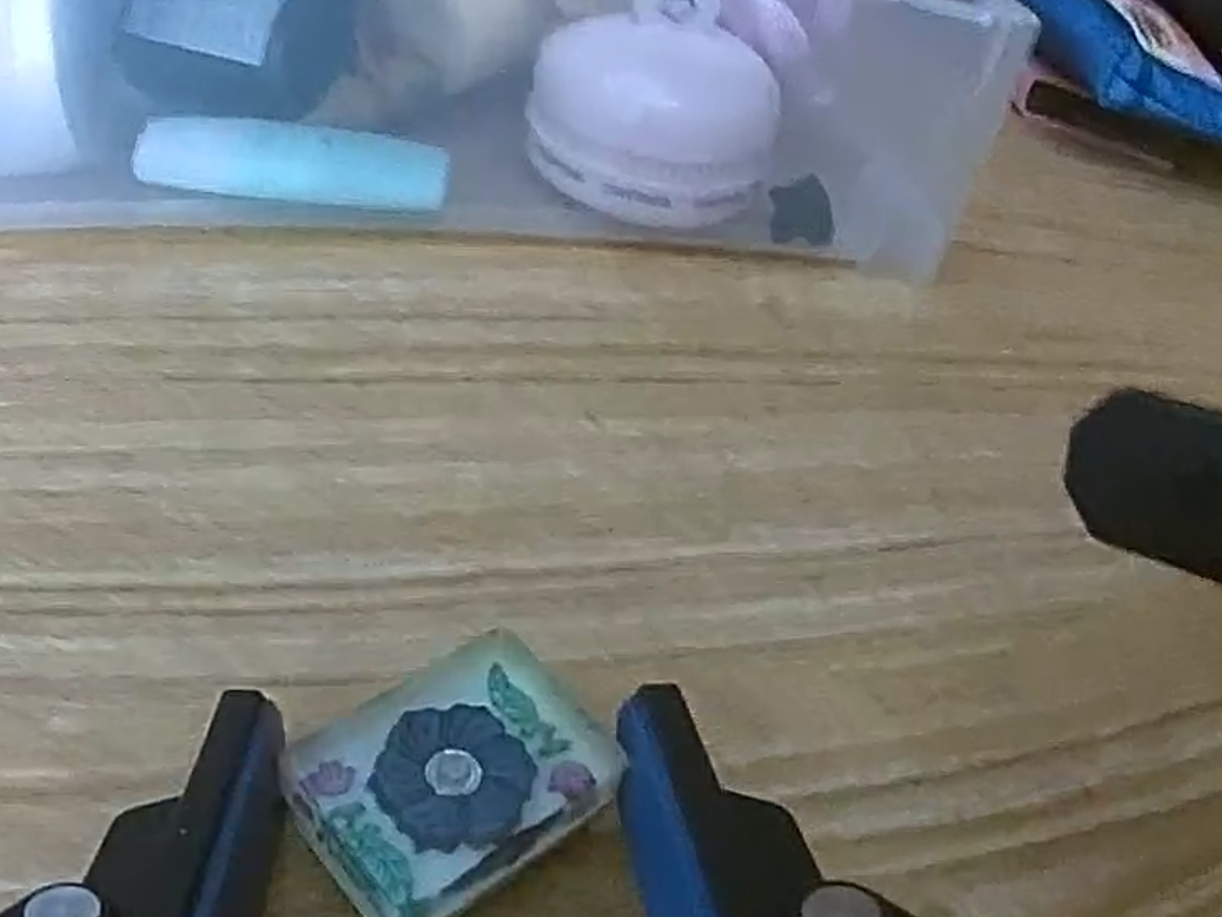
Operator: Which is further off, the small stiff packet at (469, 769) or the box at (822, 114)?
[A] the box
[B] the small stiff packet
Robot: [A]
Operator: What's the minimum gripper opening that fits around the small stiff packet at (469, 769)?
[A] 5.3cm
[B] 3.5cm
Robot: [B]
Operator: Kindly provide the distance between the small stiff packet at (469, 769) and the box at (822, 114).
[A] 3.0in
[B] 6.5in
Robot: [B]
